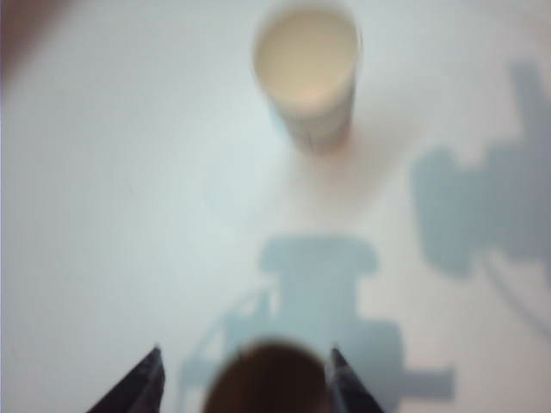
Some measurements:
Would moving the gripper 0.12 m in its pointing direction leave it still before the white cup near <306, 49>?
Yes
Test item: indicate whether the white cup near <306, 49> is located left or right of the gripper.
To grasp the white cup near <306, 49>, the jaws have to slide right.
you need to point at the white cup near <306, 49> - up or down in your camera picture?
For pointing at the white cup near <306, 49>, the required shift in the wrist image is up.
